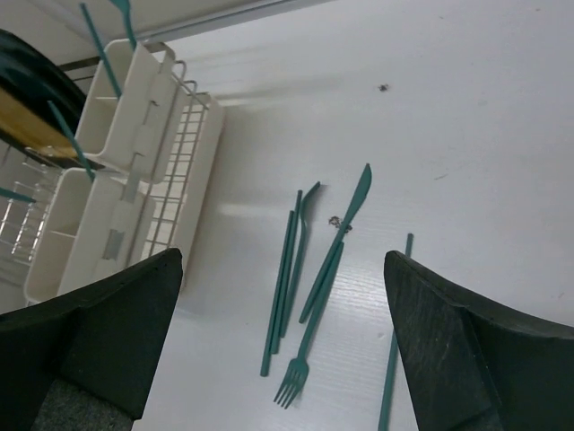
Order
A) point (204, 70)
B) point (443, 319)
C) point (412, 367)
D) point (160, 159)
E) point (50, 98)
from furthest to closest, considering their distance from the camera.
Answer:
point (204, 70), point (50, 98), point (160, 159), point (412, 367), point (443, 319)

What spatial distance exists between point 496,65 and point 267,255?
318 mm

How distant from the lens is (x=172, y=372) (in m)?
0.444

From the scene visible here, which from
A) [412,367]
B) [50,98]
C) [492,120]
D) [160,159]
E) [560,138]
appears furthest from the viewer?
[50,98]

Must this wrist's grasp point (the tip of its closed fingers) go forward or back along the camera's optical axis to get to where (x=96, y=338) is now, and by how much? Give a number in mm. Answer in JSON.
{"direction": "back", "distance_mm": 62}

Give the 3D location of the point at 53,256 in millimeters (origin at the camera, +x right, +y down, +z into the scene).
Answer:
(-229, 41, 330)

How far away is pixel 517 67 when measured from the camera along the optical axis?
34.4cm

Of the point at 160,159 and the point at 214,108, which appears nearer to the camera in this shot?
the point at 160,159

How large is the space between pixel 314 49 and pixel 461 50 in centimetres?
18.6

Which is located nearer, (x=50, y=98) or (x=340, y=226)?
(x=340, y=226)

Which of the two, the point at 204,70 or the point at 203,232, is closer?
the point at 203,232

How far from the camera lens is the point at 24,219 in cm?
61.2

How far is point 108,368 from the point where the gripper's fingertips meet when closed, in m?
0.075

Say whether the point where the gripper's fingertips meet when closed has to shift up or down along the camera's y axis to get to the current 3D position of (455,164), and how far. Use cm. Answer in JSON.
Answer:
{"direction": "up", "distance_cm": 6.7}

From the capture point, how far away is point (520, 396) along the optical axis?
60mm

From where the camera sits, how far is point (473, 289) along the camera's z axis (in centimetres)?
31.4

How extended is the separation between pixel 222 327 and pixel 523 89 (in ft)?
1.352

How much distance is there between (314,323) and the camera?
36.8cm

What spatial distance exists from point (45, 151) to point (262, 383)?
0.488m

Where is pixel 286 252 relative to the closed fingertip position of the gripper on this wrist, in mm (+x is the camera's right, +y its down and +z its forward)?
(-4, 27, 261)

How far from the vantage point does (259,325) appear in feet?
1.326

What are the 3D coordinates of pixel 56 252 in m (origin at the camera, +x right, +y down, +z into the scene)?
(-0.228, 0.038, 0.332)

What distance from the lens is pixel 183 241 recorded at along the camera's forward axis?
44.7cm

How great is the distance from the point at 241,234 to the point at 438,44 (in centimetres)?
31.9

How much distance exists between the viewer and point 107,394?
92 mm

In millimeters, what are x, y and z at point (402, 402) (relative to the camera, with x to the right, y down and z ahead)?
(97, 172, 317)

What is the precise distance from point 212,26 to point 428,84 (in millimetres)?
403
